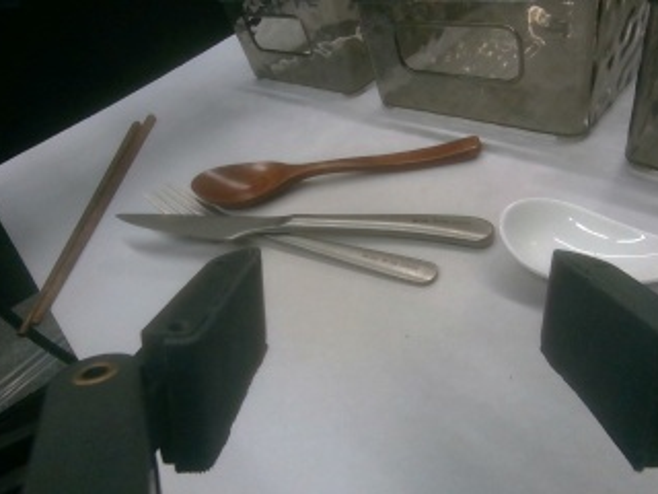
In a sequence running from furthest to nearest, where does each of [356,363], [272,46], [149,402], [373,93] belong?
[272,46], [373,93], [356,363], [149,402]

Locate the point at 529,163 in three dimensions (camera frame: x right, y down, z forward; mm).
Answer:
(109, -45, 235)

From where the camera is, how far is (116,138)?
441 mm

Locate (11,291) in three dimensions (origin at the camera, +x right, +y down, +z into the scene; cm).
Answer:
(-81.8, 11.4, 121.6)

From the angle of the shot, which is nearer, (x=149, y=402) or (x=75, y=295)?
(x=149, y=402)

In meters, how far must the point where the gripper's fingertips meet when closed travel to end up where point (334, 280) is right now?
0.111

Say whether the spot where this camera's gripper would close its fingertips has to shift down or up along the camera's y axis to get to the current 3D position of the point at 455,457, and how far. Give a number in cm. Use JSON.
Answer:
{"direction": "down", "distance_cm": 6.4}

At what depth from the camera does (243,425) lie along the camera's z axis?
0.593ft

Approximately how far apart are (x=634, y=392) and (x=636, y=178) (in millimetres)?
177

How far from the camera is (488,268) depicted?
0.196 m

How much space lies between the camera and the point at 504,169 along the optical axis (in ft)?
0.780

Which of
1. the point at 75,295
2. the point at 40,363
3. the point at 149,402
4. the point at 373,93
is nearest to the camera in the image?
the point at 149,402

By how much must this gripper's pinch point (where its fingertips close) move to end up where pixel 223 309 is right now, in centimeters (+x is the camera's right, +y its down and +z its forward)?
(-3.5, 0.4, -3.5)

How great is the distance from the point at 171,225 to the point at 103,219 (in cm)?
9.4

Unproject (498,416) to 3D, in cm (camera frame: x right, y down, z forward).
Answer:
(5.9, 5.9, 15.0)

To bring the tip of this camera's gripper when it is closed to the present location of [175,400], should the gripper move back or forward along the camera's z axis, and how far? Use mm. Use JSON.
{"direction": "back", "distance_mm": 42}

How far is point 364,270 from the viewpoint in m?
0.218

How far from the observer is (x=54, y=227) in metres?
0.352

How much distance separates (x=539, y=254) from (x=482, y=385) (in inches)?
2.34

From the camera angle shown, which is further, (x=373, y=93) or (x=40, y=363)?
(x=40, y=363)

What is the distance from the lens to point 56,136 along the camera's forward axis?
494 millimetres

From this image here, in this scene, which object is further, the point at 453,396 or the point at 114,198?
the point at 114,198

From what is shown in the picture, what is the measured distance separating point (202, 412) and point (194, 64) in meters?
0.537

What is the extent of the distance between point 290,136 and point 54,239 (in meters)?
0.187

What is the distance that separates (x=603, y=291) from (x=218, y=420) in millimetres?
70

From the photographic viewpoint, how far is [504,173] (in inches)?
9.26

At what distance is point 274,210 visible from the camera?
0.912ft
